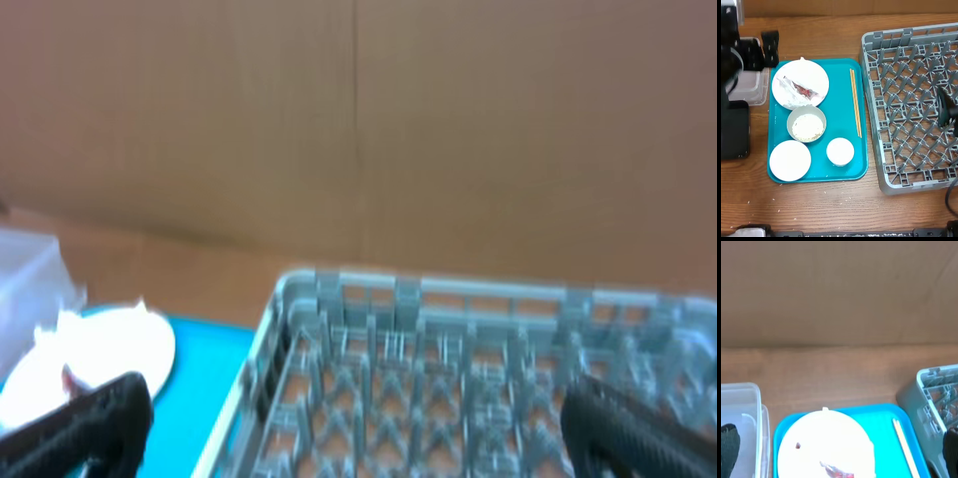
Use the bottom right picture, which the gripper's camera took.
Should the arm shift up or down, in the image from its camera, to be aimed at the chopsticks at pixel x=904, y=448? Down
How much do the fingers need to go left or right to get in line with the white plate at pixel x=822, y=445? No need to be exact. 4 cm left
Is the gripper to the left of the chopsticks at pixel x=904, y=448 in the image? Yep
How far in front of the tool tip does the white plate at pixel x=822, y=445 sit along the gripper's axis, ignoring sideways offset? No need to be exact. 25 cm
